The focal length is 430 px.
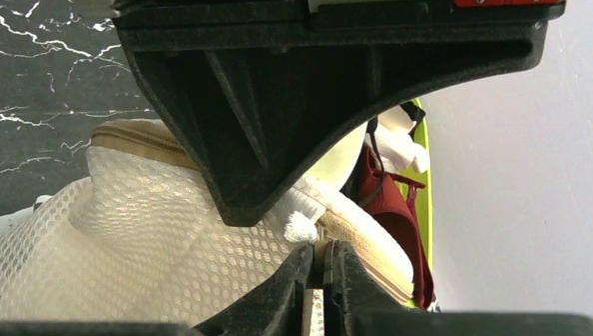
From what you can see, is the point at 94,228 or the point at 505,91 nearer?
the point at 94,228

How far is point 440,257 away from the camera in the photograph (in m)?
0.68

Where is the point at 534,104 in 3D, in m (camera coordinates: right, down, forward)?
(0.336, -0.090, 0.583)

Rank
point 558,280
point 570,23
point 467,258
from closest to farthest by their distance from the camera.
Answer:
point 570,23, point 558,280, point 467,258

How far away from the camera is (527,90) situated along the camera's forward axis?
58.7 cm

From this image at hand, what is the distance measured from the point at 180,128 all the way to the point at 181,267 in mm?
62

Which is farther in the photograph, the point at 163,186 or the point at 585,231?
the point at 585,231

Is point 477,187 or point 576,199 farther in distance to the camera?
point 477,187

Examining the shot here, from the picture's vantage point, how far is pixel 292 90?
118mm

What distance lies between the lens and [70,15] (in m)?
0.34

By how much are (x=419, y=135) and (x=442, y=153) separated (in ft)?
0.22

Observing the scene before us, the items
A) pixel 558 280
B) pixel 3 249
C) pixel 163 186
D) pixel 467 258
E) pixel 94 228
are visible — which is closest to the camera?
pixel 163 186

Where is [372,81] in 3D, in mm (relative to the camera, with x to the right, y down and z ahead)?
(19, -21, 106)

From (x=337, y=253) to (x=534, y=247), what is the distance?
595mm

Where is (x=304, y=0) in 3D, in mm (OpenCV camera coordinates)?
(2, -34, 91)

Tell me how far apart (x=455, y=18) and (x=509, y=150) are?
59.5cm

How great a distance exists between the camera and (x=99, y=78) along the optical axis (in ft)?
1.11

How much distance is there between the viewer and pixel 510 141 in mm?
605

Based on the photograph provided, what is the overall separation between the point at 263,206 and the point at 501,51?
0.09 m

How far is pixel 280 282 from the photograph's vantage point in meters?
0.10

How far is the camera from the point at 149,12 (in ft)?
0.34

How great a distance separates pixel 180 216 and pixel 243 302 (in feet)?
0.27

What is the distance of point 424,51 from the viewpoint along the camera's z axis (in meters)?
0.10
